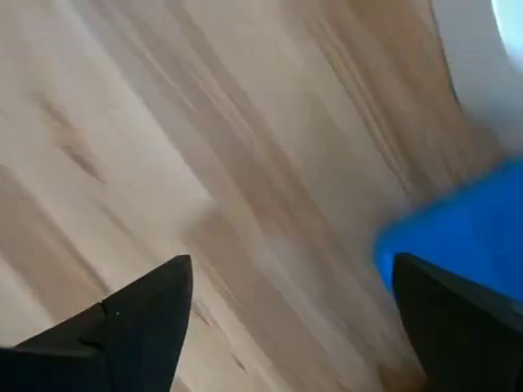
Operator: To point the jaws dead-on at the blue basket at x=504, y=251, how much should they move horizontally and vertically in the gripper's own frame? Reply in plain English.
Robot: To line the gripper up with the blue basket at x=504, y=251 in its own frame, it should move 143 millimeters right and 54 millimeters down.
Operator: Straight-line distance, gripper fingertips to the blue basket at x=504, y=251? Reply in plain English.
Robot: Measured from the fingertips, the blue basket at x=504, y=251 is 190 millimeters away.
